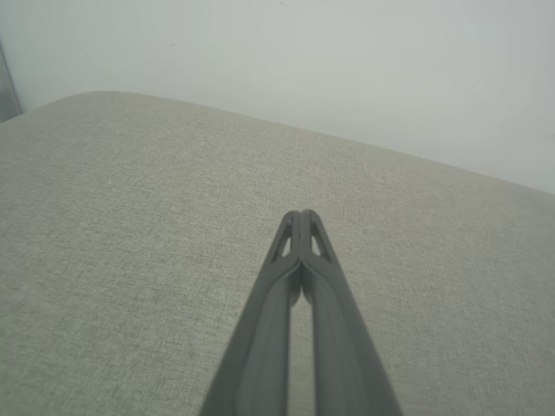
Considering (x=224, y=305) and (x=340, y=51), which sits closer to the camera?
(x=224, y=305)

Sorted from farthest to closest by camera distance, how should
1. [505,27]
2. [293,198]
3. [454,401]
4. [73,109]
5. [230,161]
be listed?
[505,27]
[73,109]
[230,161]
[293,198]
[454,401]

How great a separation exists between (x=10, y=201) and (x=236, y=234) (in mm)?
188

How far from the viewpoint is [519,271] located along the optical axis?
26.2 centimetres

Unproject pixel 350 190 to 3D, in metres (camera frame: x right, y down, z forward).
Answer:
(0.085, -0.020, 0.325)

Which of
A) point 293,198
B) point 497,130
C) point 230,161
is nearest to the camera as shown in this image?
point 293,198

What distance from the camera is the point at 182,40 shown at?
1.939 feet

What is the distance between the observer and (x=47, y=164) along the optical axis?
0.294 metres

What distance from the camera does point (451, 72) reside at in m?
0.525

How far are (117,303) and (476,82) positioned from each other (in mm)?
692

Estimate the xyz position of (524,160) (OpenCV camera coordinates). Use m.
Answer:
(0.594, -0.115, 0.601)

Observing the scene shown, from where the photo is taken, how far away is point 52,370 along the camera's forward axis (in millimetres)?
167

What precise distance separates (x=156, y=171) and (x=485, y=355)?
33.4 centimetres

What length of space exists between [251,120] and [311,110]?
208mm

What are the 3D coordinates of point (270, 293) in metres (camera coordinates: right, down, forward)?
(-0.001, 0.022, 0.073)

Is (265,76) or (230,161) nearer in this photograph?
(230,161)

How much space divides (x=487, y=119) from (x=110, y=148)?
27.63 inches

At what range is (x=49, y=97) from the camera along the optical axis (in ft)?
2.408

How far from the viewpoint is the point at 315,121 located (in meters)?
0.640

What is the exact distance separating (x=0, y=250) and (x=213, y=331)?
0.163 m

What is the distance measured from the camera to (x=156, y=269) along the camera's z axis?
0.709 feet

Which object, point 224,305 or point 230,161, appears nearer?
point 224,305

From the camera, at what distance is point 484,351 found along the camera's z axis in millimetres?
198
